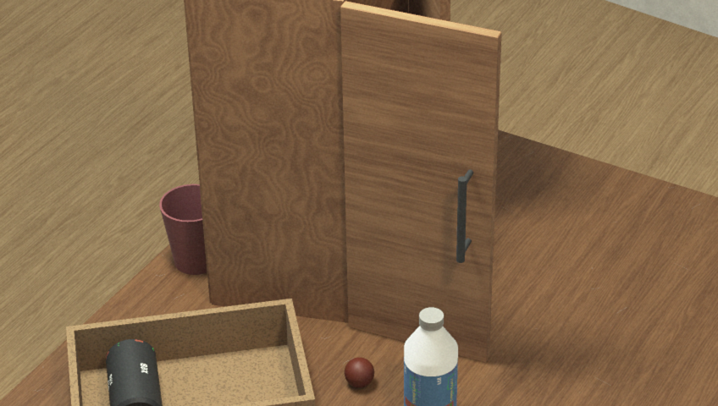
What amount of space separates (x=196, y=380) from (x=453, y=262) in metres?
0.38

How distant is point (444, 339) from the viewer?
2185 mm

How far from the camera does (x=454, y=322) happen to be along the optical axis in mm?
2345

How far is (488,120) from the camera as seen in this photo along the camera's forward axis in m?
2.13

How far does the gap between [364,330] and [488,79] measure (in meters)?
0.48

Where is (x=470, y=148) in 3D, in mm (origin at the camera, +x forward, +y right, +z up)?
(2169, 137, 67)

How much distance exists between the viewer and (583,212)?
8.630ft

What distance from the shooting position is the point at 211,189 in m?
2.35

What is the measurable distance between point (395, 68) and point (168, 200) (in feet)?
1.68

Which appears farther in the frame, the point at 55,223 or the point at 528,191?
the point at 55,223

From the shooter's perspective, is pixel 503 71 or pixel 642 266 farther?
pixel 503 71

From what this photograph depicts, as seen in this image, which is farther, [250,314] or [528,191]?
[528,191]

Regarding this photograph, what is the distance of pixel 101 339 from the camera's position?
2336 mm

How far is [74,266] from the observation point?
13.118 ft

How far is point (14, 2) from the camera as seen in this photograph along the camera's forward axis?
16.235ft

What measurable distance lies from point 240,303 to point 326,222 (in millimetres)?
206

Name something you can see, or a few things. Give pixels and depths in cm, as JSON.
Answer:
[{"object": "cup", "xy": [185, 227], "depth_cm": 246.2}]

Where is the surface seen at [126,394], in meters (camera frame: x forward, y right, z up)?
(2.230, -0.293, -0.242)
